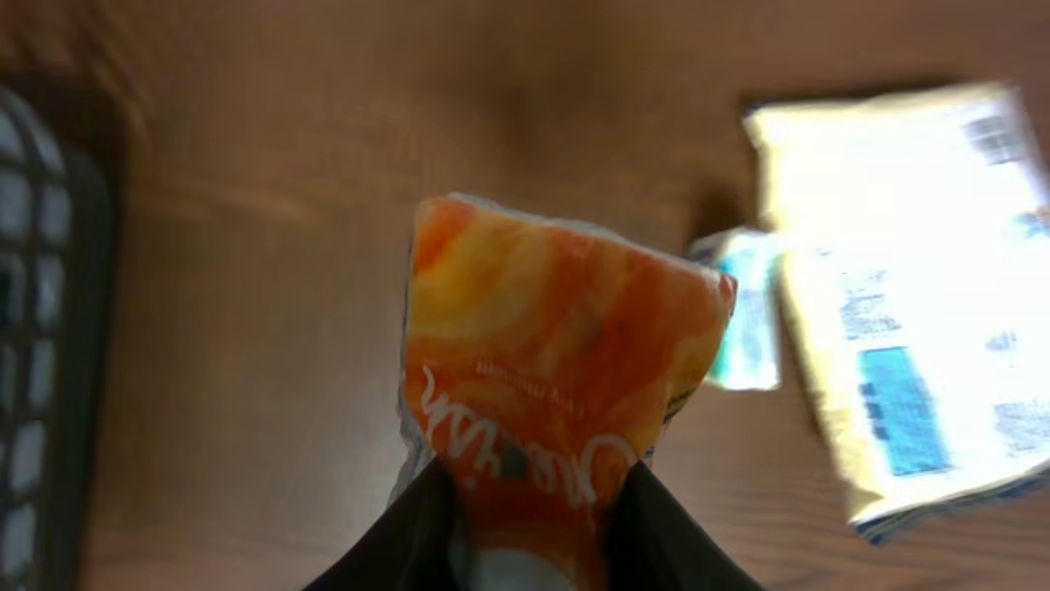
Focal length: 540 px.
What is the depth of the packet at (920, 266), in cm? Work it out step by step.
Actual size ≈ 20.5 cm
Opposite edges: (880, 97), (977, 501)
Apparent size = √((977 - 880)² + (501 - 97)²) = 415 px
Depth = focal length · actual size / apparent size = 540 · 20.5 / 415 = 26.7 cm
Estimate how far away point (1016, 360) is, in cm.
25.8
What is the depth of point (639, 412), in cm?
8.0
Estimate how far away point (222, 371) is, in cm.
28.5
